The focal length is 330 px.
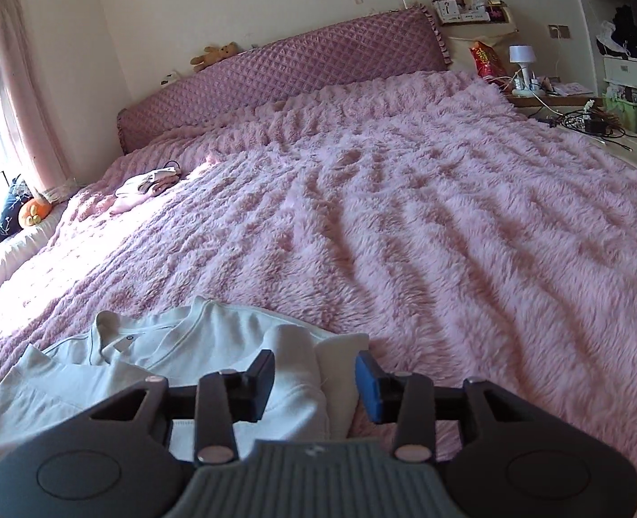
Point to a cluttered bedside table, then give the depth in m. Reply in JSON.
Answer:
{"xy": [544, 88], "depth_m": 0.936}

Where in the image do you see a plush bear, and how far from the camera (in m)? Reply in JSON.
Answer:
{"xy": [215, 54], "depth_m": 1.731}

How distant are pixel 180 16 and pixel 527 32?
7.147 ft

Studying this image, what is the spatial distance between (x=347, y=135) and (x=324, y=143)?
8.9 cm

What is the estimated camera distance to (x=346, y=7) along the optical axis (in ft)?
5.121

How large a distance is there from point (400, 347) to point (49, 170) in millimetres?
1804

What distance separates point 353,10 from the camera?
1565 mm

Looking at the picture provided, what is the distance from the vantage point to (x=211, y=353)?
0.275m

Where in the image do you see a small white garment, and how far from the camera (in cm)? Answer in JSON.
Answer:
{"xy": [176, 340], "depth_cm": 30.0}

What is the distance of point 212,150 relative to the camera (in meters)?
1.375

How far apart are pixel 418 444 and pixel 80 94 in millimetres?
2324

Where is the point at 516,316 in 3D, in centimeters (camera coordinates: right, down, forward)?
(13.9, 3.9, 20.5)

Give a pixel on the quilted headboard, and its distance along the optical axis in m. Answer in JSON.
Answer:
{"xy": [302, 66], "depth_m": 1.555}

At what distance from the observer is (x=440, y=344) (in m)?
0.209

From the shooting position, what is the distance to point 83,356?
0.331 meters

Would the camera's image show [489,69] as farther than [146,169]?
No

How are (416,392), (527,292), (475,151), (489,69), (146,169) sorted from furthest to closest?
(146,169) → (489,69) → (475,151) → (527,292) → (416,392)

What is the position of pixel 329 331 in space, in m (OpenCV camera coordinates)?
(0.009, 0.057, 0.264)

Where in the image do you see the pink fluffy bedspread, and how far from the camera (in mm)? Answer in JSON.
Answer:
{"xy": [410, 209], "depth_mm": 409}

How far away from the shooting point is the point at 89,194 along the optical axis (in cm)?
131.7

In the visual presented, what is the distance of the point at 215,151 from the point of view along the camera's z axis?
137.1 centimetres

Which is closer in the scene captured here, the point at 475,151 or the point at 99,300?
the point at 99,300
